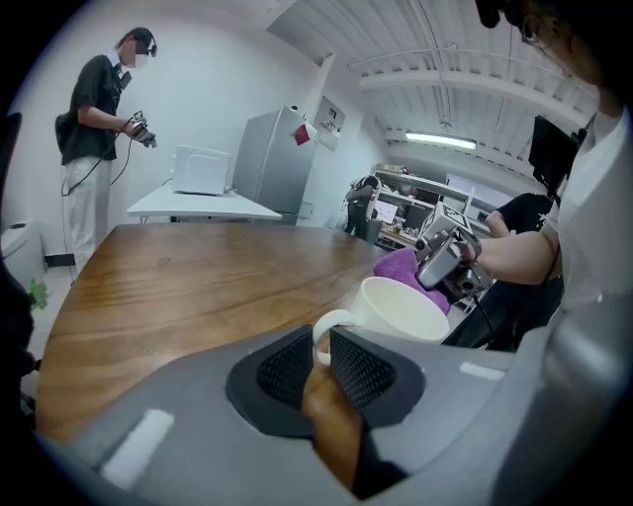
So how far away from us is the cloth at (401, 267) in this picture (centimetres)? approx. 16.2 cm
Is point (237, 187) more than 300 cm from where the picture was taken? no
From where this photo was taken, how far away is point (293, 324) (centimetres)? approx. 19.0 cm
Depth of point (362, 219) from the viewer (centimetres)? approx. 165.1 cm
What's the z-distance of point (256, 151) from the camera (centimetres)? approx. 112.4 cm
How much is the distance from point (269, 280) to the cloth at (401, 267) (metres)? approx. 0.219 m
